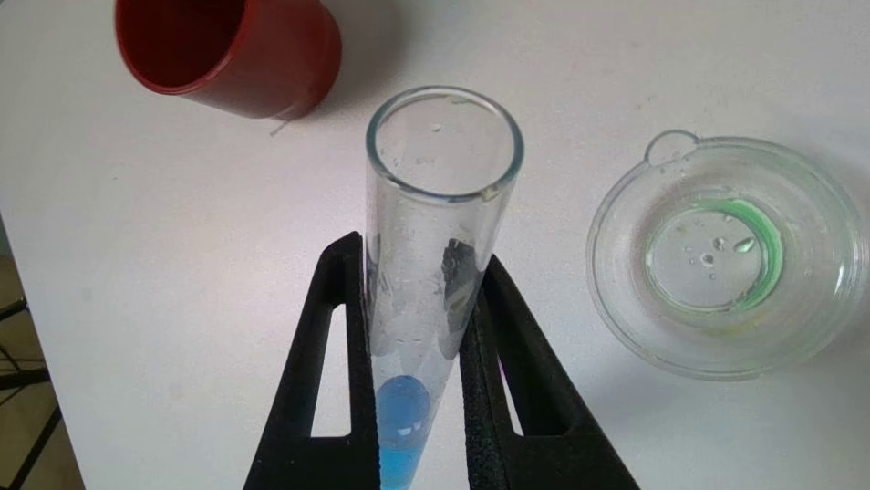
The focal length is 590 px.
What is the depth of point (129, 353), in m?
0.41
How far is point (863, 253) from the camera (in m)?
0.23
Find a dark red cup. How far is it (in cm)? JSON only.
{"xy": [245, 27], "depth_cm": 24.4}
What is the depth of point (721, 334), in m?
0.24
